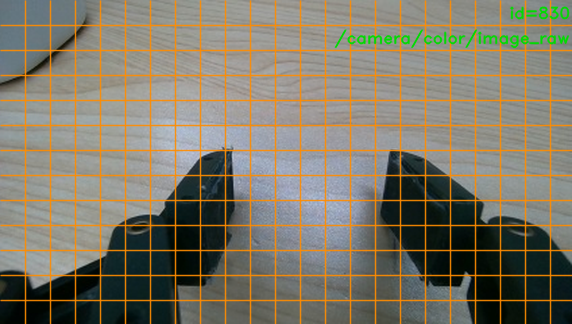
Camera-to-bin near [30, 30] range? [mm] The camera is 132 millimetres from the bin near [30, 30].
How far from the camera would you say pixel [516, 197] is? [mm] About 112 millimetres.
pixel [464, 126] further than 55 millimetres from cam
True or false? true
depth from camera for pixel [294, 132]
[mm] Approximately 126 millimetres.
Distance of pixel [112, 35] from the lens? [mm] Roughly 156 millimetres.
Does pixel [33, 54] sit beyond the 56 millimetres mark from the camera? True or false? true
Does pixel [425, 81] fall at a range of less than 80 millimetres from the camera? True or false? false
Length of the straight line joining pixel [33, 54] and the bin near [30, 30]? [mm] Straight line: 11 millimetres.
